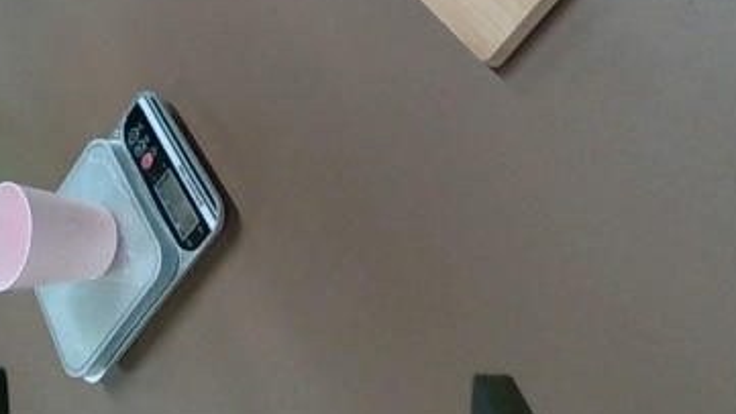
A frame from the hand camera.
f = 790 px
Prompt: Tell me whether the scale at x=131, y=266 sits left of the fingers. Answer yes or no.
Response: yes

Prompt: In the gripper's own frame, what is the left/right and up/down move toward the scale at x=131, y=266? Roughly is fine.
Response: left 0.11 m / down 0.11 m

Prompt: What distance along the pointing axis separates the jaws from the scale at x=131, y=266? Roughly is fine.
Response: 0.41 m

